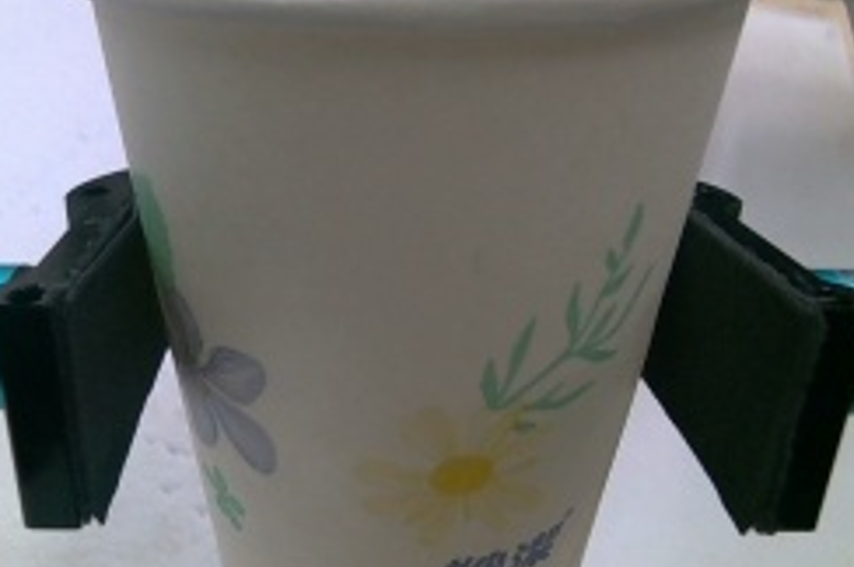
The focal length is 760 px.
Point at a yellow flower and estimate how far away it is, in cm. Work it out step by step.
Pixel: (463, 484)
Edges: (362, 480), (526, 470)
Apparent span = √((526 - 362)² + (480 - 470)²) = 164 px
Physical span ≈ 1.7 cm
Depth = focal length × physical span / apparent span = 760 × 1.7 / 164 = 7.9 cm
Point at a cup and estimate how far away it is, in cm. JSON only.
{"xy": [421, 89], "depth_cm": 5.5}
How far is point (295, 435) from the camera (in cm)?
7.7
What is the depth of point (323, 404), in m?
0.073
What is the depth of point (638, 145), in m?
0.062
